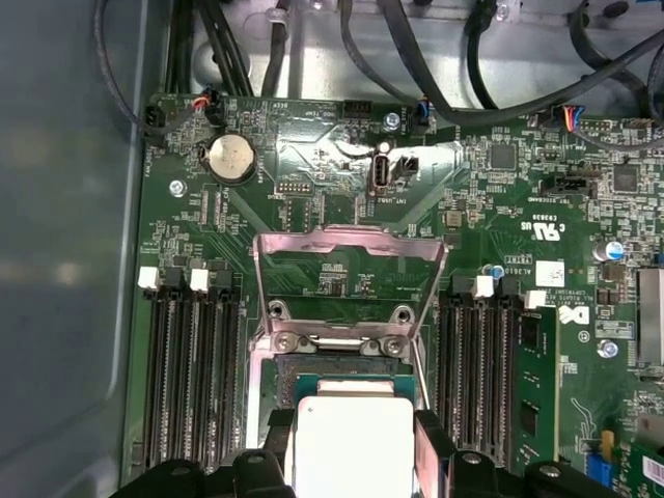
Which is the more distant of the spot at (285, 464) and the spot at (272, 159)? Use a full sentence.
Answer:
For the spot at (285, 464) versus the spot at (272, 159), the deeper object is the spot at (272, 159).
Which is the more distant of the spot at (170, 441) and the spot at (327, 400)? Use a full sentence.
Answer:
For the spot at (170, 441) versus the spot at (327, 400), the deeper object is the spot at (170, 441).
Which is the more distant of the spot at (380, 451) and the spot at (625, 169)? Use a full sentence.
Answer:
For the spot at (380, 451) versus the spot at (625, 169), the deeper object is the spot at (625, 169).
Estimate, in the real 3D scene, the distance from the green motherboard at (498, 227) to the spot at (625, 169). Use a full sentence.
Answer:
The distance separating the green motherboard at (498, 227) and the spot at (625, 169) is roughly 6.7cm.
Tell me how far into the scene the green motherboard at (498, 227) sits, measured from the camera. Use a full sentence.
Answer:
The photo places the green motherboard at (498, 227) at a depth of 18.6cm.
